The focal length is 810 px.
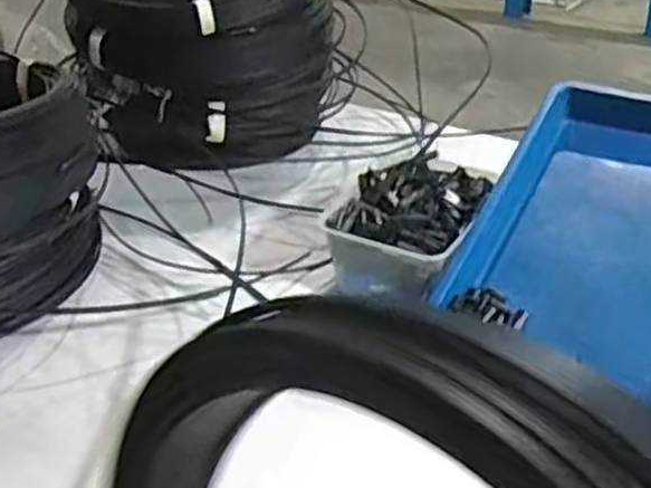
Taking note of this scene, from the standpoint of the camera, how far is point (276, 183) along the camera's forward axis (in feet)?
2.954

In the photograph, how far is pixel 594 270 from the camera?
2.174ft

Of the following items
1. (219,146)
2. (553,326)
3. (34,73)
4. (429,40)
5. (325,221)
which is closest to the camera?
(553,326)

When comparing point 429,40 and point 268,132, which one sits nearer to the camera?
point 268,132

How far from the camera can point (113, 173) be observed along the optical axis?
2.467ft

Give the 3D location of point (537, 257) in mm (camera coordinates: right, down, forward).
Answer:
(178, 11, 677)

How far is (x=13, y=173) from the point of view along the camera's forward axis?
62.5cm

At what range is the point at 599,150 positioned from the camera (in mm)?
731

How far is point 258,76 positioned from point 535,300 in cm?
38.5

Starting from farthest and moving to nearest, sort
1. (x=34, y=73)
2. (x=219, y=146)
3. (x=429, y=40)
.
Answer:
(x=429, y=40) > (x=219, y=146) > (x=34, y=73)

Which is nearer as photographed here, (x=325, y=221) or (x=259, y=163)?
(x=325, y=221)

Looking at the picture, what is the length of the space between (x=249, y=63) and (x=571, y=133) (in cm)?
33.5

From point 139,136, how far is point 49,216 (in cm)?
22.9

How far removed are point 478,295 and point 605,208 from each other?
0.478 feet

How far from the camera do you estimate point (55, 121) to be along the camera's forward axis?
640 millimetres

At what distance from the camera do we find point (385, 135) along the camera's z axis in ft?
3.315

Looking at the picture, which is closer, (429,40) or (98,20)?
(98,20)

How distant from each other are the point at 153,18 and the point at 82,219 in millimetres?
227

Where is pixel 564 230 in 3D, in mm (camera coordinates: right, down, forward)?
(204, -12, 689)

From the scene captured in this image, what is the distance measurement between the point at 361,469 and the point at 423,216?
244 millimetres

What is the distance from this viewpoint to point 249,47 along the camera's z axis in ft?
2.724

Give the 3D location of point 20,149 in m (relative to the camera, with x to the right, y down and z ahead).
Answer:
(-0.236, -0.074, 0.623)

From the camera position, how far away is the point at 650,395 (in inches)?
22.84
